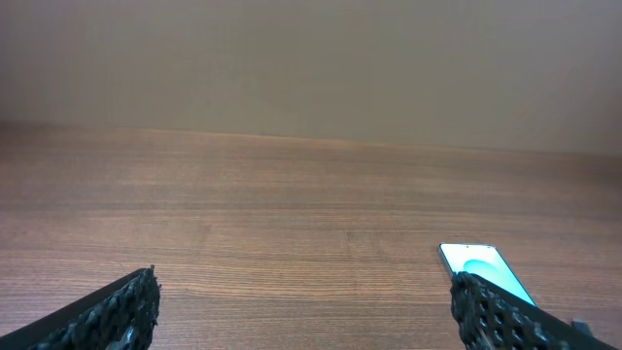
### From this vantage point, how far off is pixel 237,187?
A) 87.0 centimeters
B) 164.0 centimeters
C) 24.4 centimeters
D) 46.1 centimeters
D

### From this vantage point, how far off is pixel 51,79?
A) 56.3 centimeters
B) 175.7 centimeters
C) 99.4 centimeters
A

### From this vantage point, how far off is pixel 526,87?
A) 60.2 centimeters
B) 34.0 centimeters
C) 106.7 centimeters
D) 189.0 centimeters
A

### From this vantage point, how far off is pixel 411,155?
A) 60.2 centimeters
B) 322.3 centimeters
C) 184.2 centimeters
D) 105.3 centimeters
A

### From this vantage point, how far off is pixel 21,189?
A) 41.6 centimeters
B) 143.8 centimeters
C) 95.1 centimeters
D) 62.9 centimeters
A

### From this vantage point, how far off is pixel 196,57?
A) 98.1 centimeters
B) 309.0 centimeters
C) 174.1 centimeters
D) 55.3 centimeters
D

